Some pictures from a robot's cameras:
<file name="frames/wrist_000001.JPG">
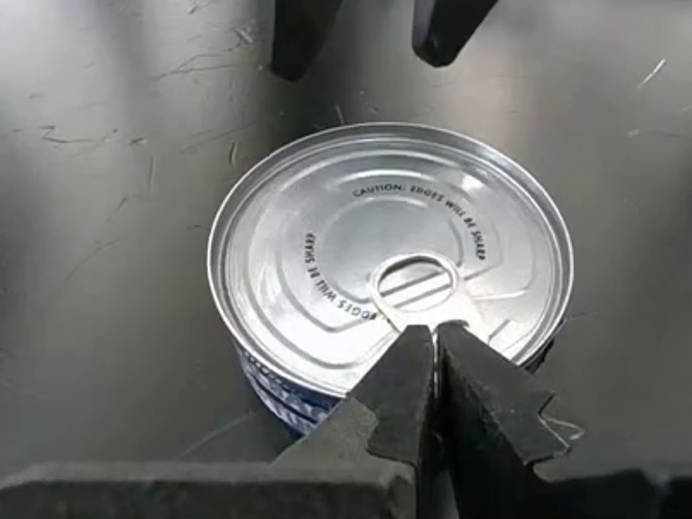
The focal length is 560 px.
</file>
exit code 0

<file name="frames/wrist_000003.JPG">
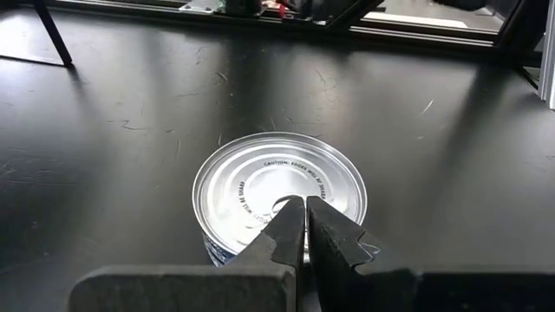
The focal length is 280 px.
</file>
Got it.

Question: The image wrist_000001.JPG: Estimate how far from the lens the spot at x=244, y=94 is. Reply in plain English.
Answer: About 23.4 cm.

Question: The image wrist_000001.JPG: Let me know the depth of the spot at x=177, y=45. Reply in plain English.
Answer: Roughly 26.5 cm from the viewpoint.

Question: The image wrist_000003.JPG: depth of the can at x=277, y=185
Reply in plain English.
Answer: Roughly 13.7 cm from the viewpoint.

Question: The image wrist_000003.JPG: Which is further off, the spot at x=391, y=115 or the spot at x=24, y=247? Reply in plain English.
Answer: Farther: the spot at x=391, y=115

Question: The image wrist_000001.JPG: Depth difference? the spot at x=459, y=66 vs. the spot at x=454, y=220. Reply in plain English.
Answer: Around 11.4 cm, I think.

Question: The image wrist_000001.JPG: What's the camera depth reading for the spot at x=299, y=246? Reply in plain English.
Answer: It's roughly 12.6 cm from the lens.

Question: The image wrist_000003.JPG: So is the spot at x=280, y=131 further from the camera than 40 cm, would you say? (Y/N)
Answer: N.

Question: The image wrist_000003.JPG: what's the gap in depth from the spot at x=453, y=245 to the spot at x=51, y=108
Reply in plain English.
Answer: Roughly 8.1 cm.

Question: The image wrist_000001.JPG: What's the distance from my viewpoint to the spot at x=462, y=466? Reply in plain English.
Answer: I'd estimate 8.3 cm.

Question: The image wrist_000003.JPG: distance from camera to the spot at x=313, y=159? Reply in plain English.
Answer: Roughly 14.7 cm from the viewpoint.

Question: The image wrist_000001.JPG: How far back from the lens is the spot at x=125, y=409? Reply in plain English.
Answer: It's about 14.2 cm away.

